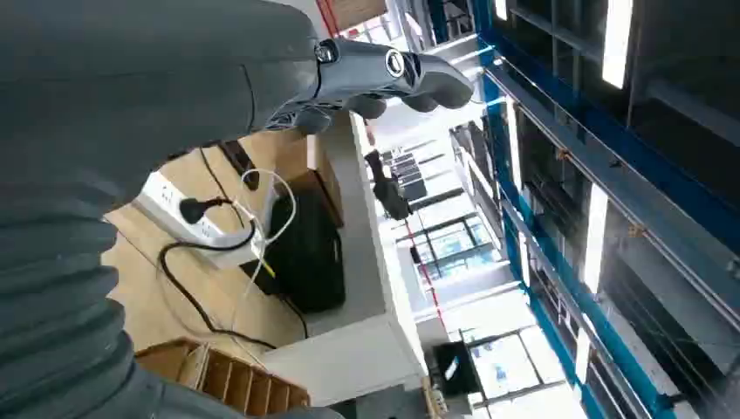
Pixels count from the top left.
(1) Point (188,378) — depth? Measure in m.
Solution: Around 0.370 meters.
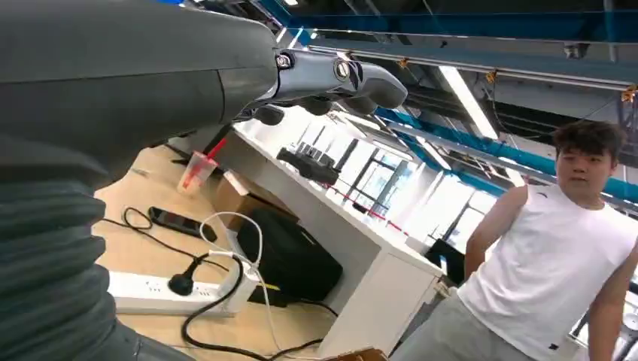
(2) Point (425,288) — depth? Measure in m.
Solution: Around 0.661 meters.
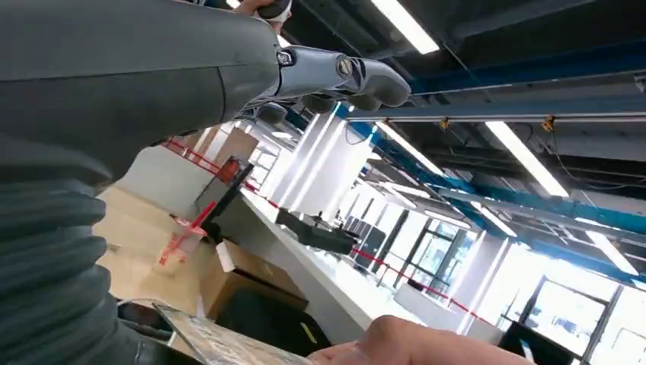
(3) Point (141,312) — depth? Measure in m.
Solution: Around 0.590 meters.
